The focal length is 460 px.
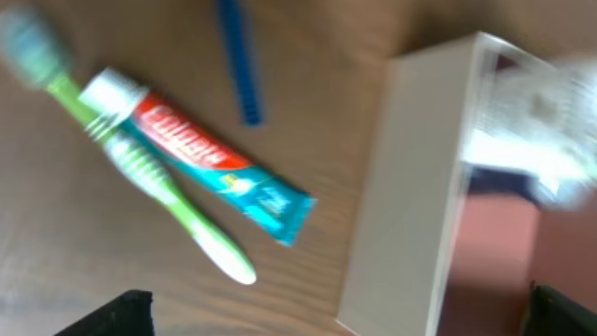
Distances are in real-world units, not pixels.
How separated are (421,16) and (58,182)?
27.0cm

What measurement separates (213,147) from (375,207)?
0.380 ft

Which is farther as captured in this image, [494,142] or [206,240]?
[206,240]

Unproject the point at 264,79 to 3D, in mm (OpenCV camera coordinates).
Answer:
(-21, -57, 290)

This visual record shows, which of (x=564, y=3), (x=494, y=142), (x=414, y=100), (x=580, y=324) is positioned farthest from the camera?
(x=564, y=3)

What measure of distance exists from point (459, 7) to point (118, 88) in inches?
10.50

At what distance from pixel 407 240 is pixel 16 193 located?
20.9 centimetres

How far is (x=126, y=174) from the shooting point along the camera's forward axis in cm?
25.9

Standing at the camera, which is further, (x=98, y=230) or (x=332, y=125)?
(x=332, y=125)

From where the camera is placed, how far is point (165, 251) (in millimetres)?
268

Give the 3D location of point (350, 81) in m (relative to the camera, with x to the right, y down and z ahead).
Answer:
(0.037, -0.060, 0.315)

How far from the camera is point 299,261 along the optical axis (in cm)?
30.4

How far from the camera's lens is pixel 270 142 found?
11.53 inches

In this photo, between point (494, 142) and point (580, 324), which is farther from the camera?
point (494, 142)

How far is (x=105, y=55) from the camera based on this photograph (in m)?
0.252

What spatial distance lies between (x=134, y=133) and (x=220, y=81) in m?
0.060

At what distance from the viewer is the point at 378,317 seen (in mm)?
274

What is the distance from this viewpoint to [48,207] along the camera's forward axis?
24.3cm

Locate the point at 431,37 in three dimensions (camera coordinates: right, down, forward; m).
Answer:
(0.104, -0.102, 0.344)

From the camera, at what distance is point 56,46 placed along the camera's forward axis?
241 millimetres

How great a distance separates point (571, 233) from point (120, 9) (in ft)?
1.216

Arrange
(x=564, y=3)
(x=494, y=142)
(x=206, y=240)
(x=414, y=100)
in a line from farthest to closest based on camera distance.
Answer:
(x=564, y=3) > (x=414, y=100) > (x=206, y=240) > (x=494, y=142)

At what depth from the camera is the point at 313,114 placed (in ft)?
1.001
